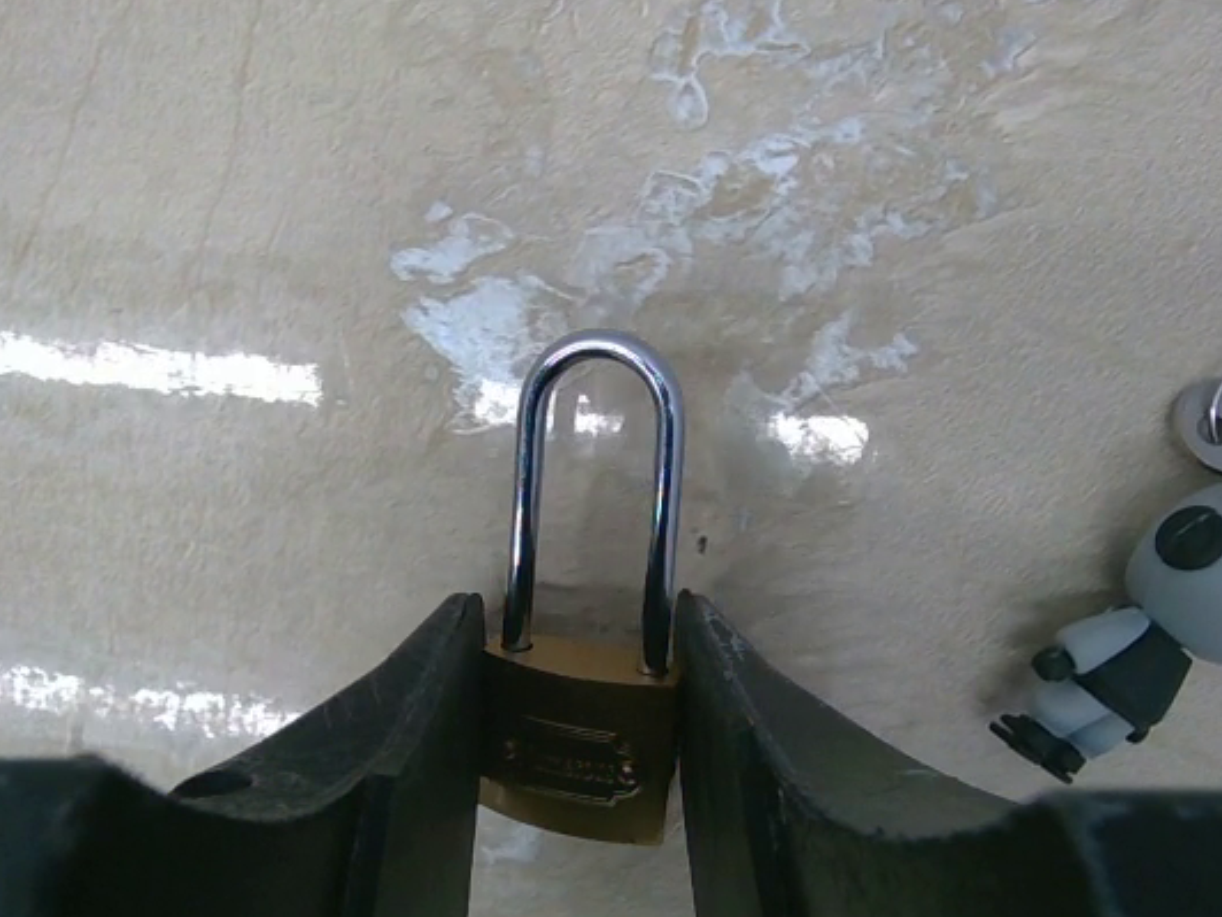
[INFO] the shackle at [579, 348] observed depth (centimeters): 14.4
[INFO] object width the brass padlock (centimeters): 2.5
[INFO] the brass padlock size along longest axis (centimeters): 7.7
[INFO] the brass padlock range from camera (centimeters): 13.2
